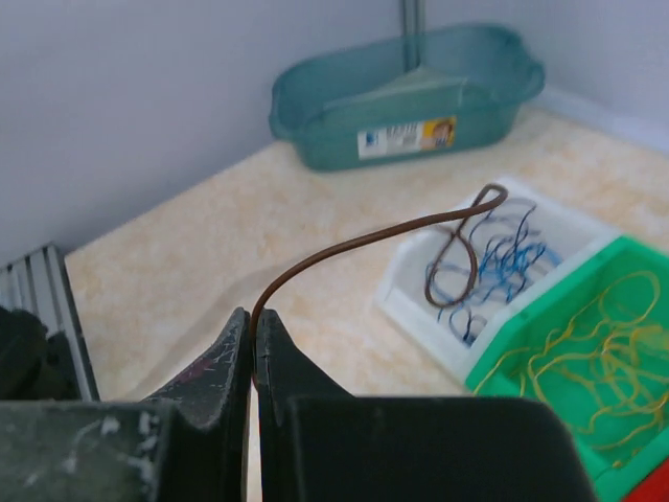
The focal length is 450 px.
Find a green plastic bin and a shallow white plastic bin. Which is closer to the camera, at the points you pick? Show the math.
Green plastic bin: at (400, 98), depth ≈ 75.7 cm
Shallow white plastic bin: at (535, 237), depth ≈ 43.9 cm
Depths: 43.9 < 75.7
Closer: shallow white plastic bin
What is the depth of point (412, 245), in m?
0.435
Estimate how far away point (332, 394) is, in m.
0.077
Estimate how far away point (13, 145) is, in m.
0.628
